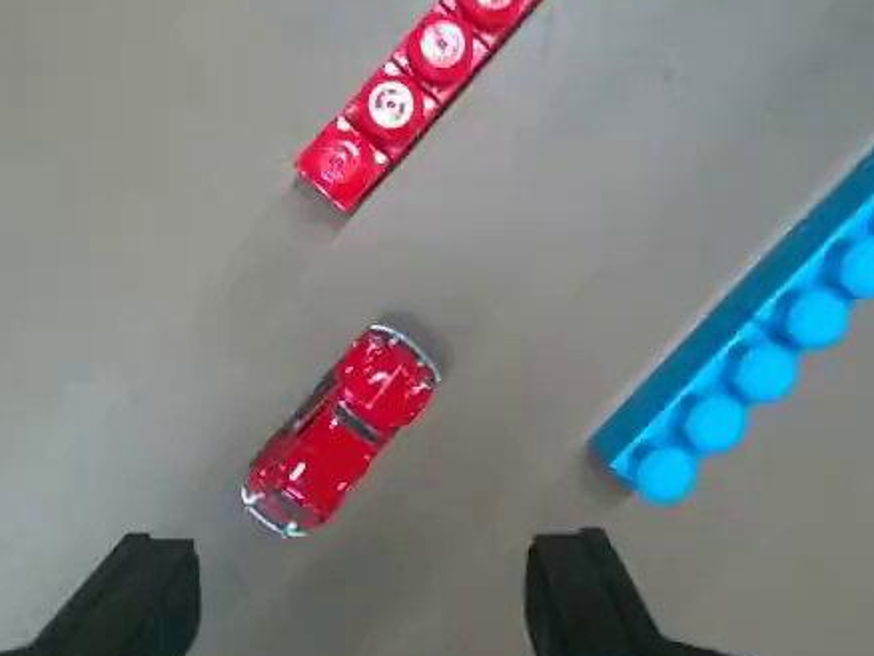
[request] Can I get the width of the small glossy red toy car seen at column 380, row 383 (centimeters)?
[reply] approx. 4.3 centimeters
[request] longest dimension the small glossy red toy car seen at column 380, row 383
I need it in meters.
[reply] approx. 0.119 meters
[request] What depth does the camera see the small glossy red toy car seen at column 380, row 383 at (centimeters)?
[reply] approx. 35.8 centimeters
